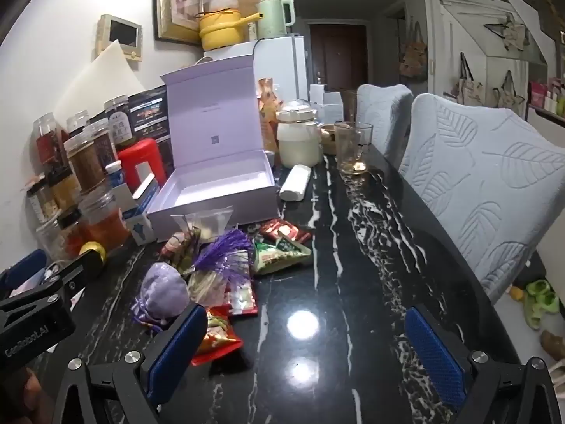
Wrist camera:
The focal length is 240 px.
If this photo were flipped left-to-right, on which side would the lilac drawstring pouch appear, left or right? right
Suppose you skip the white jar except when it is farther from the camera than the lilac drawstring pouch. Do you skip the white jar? no
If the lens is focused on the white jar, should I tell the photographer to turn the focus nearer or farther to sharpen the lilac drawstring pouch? nearer
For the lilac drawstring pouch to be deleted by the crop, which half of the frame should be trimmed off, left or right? left
